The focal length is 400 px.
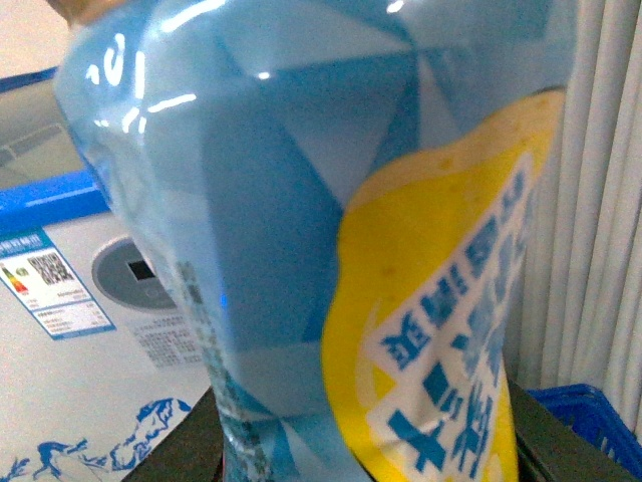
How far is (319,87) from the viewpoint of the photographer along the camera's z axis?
0.155 ft

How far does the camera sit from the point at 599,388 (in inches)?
20.92

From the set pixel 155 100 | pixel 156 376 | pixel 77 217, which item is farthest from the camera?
pixel 156 376

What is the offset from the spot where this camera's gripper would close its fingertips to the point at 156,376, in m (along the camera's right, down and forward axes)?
(-0.141, 0.083, 0.222)

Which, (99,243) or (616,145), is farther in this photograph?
(616,145)

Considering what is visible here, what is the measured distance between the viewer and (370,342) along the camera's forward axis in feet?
0.184

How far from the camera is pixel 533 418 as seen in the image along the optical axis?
0.224ft

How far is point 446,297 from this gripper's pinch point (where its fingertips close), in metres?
0.046

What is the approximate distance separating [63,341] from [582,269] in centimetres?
53.8

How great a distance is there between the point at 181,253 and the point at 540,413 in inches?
2.59

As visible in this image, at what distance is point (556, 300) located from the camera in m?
0.539

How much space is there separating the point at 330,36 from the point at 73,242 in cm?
24.4

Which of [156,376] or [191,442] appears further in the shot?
[156,376]

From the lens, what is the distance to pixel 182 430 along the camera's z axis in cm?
6.6

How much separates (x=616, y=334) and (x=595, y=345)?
1.75 inches

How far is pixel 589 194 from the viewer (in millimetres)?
425

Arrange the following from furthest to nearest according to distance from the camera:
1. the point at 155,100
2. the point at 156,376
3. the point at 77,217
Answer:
the point at 156,376 > the point at 77,217 > the point at 155,100

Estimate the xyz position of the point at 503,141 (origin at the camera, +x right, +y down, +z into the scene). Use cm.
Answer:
(2.6, -1.5, 5.6)

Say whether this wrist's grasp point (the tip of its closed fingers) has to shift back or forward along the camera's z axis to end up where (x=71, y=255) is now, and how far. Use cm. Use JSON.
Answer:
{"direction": "forward", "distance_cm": 14.3}

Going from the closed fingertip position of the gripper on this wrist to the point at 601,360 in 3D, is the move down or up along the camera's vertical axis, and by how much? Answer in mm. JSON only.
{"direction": "down", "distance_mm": 125}

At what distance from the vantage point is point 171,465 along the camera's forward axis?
59 mm

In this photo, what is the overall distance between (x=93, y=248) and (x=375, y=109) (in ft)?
0.793

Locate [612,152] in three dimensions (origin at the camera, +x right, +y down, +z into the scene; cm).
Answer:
(28.2, -9.1, 38.4)

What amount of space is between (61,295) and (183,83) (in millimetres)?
274

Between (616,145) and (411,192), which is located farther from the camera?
(616,145)

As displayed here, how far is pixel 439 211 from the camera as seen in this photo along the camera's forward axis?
0.054 meters

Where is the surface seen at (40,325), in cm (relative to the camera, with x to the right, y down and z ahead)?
(-20.0, 5.7, 28.2)
